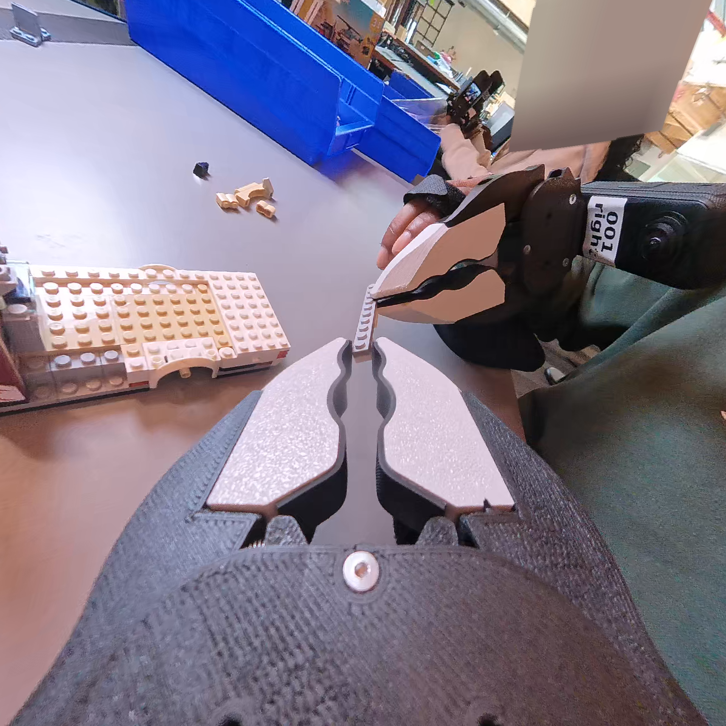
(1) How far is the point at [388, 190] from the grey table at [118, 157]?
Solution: Approximately 38 cm.
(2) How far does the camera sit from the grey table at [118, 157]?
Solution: Around 25 cm.
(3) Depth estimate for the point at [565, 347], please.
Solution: Looks like 43 cm.
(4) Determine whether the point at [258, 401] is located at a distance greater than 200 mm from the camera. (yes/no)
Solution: no
